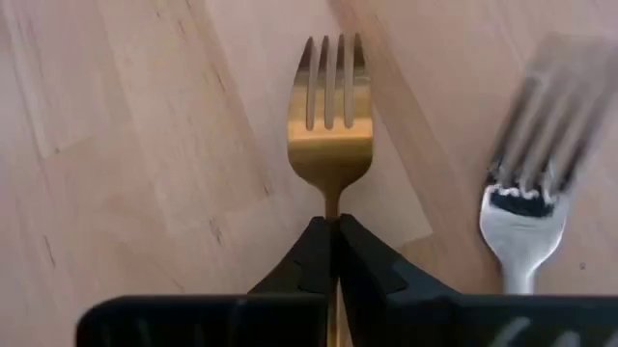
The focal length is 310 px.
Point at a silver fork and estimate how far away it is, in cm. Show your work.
Position in the image: (567, 92)
Edges: (501, 266), (586, 38)
Apparent size = √((586 − 501)² + (266 − 38)²) = 243 px
Physical size ≈ 6.6 cm
Depth = focal length × physical size ÷ apparent size = 310 × 6.6 ÷ 243 = 8.4 cm
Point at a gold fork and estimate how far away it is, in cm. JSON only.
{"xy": [329, 115], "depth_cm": 8.6}
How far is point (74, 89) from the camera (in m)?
0.11
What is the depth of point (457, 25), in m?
0.09
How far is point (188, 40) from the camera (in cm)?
10.2
